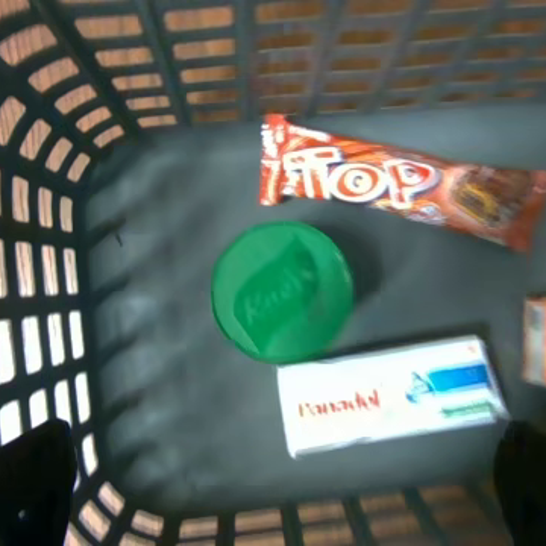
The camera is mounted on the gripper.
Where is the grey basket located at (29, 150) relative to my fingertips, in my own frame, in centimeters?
left 12.2 centimetres / up 2.3 centimetres / forward 16.2 centimetres
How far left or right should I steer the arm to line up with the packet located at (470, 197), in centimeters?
right 11.2 centimetres
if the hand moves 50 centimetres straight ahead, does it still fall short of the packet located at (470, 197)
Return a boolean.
false
